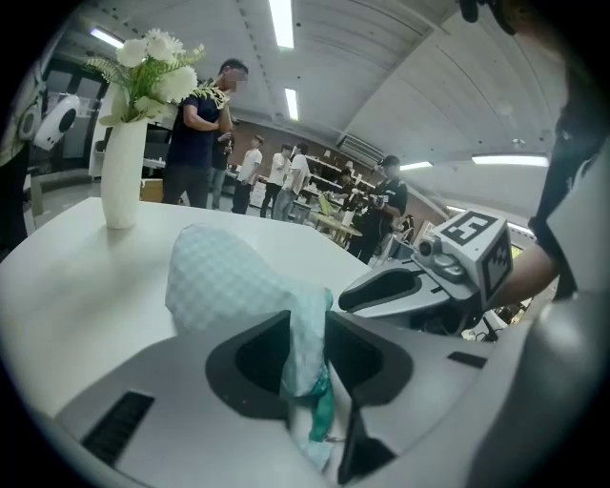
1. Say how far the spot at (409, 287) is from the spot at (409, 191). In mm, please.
~5631mm
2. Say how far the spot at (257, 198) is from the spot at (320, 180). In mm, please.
~1883mm
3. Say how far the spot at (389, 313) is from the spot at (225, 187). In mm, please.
~4715mm
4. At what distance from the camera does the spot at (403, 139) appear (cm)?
~243cm
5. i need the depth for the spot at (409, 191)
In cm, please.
~423cm
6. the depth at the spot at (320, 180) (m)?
~3.98m
